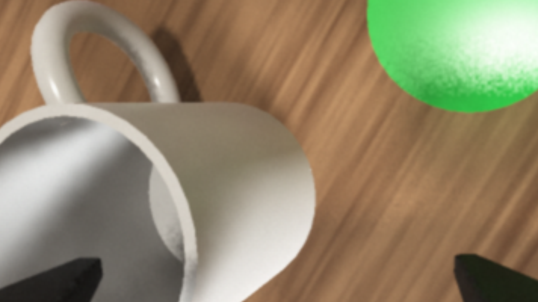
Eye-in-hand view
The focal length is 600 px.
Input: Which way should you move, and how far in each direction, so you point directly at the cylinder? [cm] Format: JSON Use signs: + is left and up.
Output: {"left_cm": -5.4, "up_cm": 5.3}
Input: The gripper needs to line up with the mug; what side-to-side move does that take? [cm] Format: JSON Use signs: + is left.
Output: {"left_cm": 6.1}
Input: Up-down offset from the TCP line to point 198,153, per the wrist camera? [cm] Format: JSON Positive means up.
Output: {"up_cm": 2.2}
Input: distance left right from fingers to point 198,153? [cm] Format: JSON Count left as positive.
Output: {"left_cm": 2.0}
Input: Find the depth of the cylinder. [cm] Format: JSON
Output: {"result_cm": 17.3}
